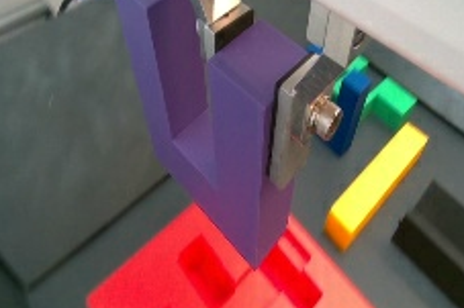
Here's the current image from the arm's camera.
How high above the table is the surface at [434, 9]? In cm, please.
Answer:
34.8 centimetres.
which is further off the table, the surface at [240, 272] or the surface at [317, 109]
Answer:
The surface at [317, 109].
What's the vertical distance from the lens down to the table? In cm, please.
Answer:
37.9 centimetres.
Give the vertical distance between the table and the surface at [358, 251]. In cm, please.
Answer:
0.0 centimetres.
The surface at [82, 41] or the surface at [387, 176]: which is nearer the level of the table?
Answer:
The surface at [387, 176].
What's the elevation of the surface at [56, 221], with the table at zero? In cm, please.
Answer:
3.2 centimetres.
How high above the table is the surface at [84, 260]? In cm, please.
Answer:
0.0 centimetres.
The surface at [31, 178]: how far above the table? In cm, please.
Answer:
7.0 centimetres.
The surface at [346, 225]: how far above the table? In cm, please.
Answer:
3.6 centimetres.
